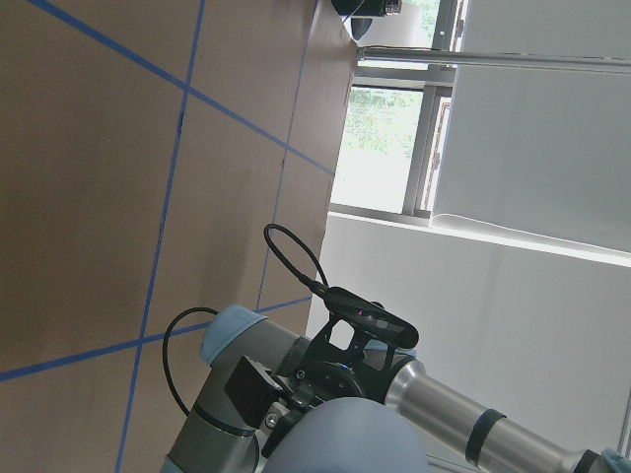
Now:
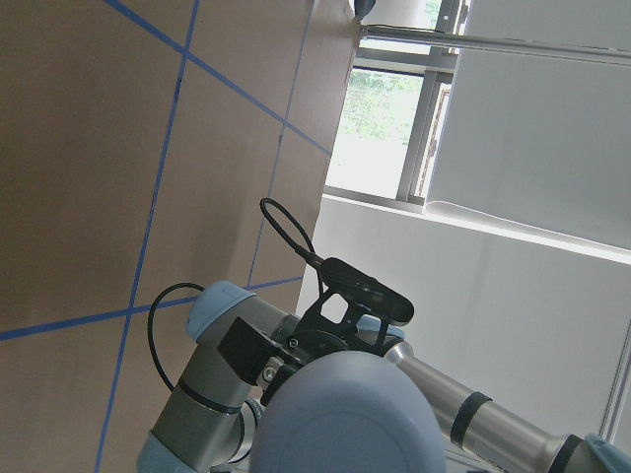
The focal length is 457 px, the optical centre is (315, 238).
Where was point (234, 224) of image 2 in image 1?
[240, 249]
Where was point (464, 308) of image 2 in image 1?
[476, 320]
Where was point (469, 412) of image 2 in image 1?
[484, 430]
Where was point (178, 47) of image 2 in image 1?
[180, 83]
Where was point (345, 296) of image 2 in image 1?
[351, 323]
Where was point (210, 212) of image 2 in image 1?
[217, 239]
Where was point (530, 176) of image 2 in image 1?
[535, 185]
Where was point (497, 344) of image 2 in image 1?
[511, 355]
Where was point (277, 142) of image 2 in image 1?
[280, 166]
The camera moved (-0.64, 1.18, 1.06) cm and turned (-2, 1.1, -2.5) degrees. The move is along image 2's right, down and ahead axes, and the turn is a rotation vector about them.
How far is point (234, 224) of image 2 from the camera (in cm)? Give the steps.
Same point in image 1: (240, 249)
Lens distortion: small
With the camera's turn undone = (240, 249) rotated by (2, -1.1, 2.5) degrees = (231, 230)
Parallax in y = 230 - 224 = 6 px, too small to triangulate
Estimated depth ≈ 94.4 cm
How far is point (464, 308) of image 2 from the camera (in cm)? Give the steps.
Same point in image 1: (476, 320)
Lens distortion: small
With the camera's turn undone = (476, 320) rotated by (2, -1.1, 2.5) degrees = (462, 310)
Parallax in x = 462 - 464 = -2 px, too small to triangulate
Estimated depth ≈ 224.9 cm
